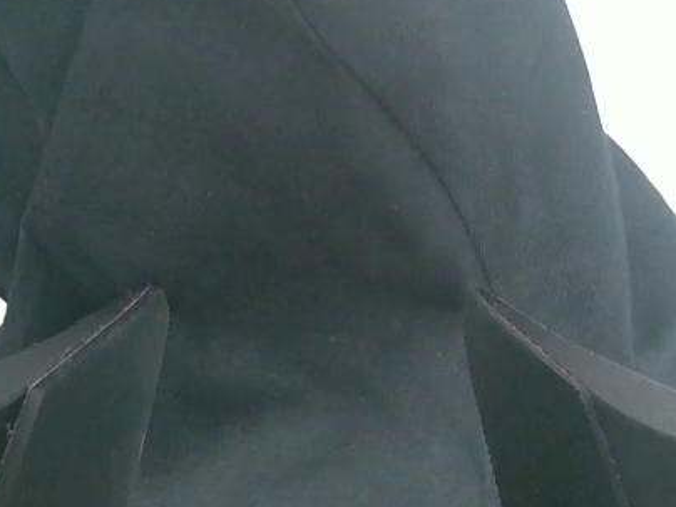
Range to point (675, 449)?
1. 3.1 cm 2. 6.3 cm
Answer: 2
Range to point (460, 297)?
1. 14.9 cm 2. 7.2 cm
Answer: 1
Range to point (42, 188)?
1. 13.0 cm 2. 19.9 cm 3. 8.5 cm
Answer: 1
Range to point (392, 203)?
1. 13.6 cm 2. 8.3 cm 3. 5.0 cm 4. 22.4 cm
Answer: 1
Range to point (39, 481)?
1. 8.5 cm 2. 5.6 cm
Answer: 1
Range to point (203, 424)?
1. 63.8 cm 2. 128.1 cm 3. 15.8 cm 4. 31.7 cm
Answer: 3
